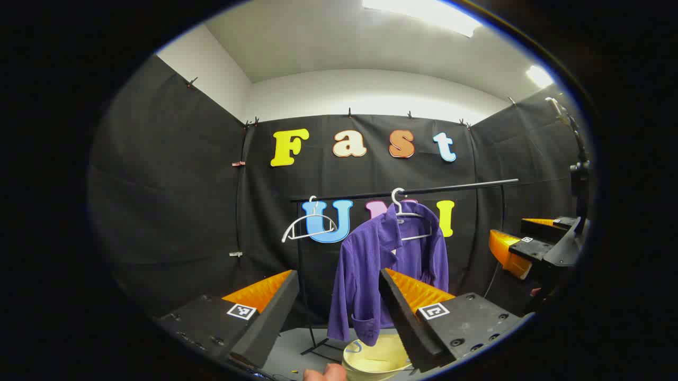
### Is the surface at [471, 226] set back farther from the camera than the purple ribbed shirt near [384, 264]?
Yep

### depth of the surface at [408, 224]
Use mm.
~562 millimeters

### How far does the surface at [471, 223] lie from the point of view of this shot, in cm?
~104.7 centimeters

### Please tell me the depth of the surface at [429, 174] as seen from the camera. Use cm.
~111.5 centimeters

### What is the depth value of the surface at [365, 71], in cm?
~155.5 centimeters

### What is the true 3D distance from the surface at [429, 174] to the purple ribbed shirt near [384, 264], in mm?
~902 millimeters

